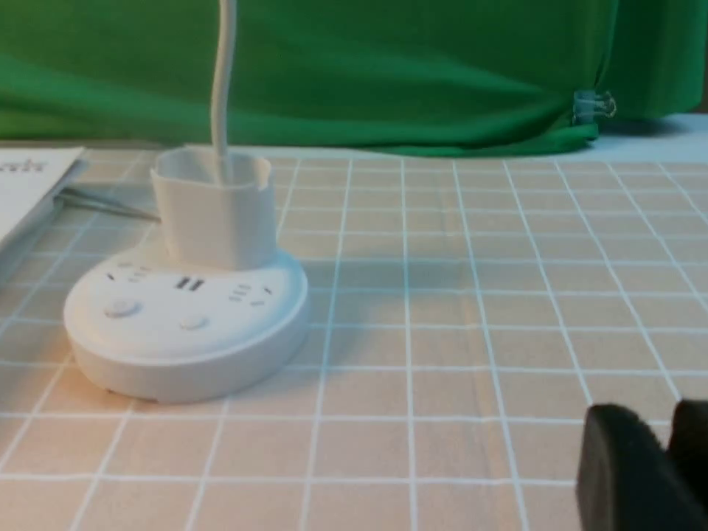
The distance between the camera and the surface at [0, 40] comes out to 623 mm.
The camera sees the surface at [88, 383] at a depth of 367 mm.
From the lens, the surface at [110, 455] is about 325 mm away.
From the lens, the surface at [668, 267] is about 466 mm away.
From the lens, the surface at [647, 195] is about 564 mm away.
Along the camera's viewing axis, the surface at [109, 36] is 616 mm out.
In this image, the depth of the surface at [637, 148] is roughly 653 mm.
